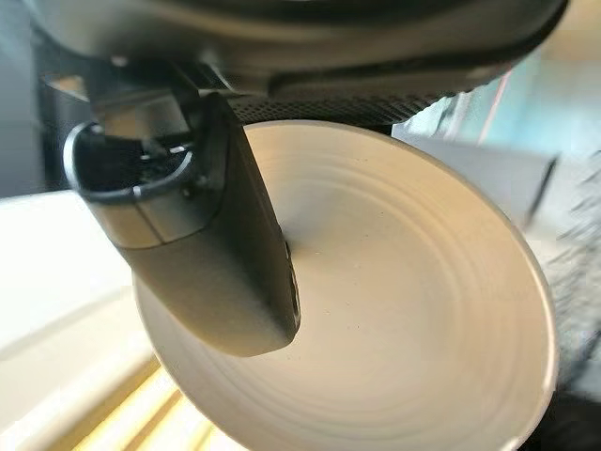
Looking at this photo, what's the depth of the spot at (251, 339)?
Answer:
Seen from the camera, the spot at (251, 339) lies at a depth of 8.5 cm.
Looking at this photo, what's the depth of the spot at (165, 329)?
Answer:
Seen from the camera, the spot at (165, 329) lies at a depth of 16.7 cm.
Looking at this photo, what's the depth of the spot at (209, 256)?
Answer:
Seen from the camera, the spot at (209, 256) lies at a depth of 6.1 cm.
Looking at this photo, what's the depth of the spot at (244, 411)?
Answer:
Seen from the camera, the spot at (244, 411) lies at a depth of 17.4 cm.
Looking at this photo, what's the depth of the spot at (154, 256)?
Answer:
Seen from the camera, the spot at (154, 256) lies at a depth of 5.8 cm.
